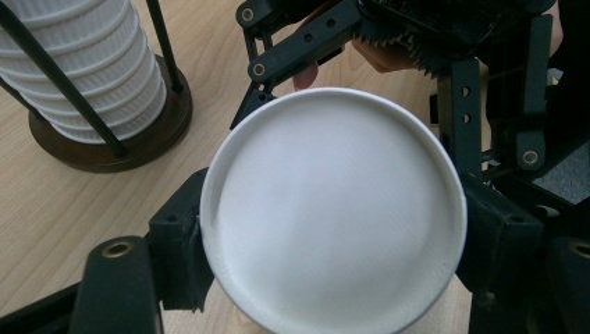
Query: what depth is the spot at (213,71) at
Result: Its depth is about 258mm.
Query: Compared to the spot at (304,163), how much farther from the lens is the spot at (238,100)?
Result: Close to 171mm.
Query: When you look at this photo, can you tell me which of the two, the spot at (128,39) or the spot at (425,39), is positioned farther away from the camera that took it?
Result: The spot at (128,39) is further away.
